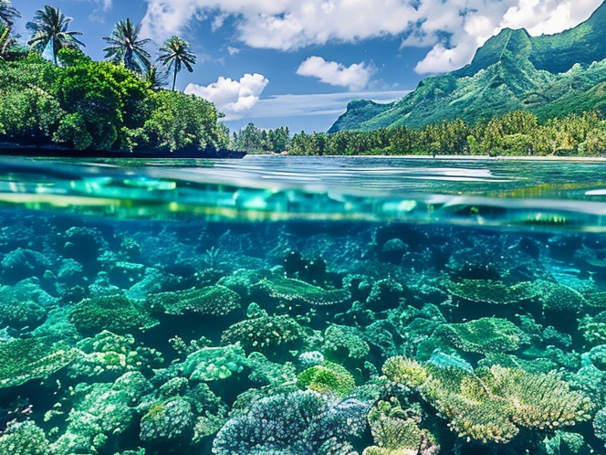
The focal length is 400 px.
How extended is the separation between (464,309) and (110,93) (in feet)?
53.3

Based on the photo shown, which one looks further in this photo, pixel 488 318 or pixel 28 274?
pixel 28 274

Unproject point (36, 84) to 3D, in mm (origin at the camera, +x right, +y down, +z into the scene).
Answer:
(-9514, -5665, 17819)

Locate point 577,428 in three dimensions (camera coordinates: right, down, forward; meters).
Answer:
(5.13, 3.70, 6.79)

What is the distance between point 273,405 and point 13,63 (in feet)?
63.1

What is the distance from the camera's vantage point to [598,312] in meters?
9.42

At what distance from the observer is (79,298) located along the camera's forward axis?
15356 millimetres

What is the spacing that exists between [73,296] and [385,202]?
34.1 feet

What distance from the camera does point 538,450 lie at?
634 centimetres

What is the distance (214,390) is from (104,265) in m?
11.8

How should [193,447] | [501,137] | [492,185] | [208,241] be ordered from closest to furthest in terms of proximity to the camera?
[193,447]
[492,185]
[208,241]
[501,137]

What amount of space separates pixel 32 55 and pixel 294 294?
24706 millimetres

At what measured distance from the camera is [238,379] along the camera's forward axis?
30.0ft

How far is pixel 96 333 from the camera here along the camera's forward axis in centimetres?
1101

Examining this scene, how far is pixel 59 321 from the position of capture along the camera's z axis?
37.6 feet

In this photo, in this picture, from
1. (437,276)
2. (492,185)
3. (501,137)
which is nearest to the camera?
(492,185)

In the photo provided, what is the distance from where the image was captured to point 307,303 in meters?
11.0

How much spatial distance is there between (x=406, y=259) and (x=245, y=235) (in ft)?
23.1

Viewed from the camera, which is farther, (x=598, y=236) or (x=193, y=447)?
(x=598, y=236)

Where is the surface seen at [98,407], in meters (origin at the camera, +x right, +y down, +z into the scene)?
(-3.27, 3.03, 8.59)

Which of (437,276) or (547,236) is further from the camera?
(437,276)

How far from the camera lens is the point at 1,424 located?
336 inches

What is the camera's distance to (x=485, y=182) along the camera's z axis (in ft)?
43.5
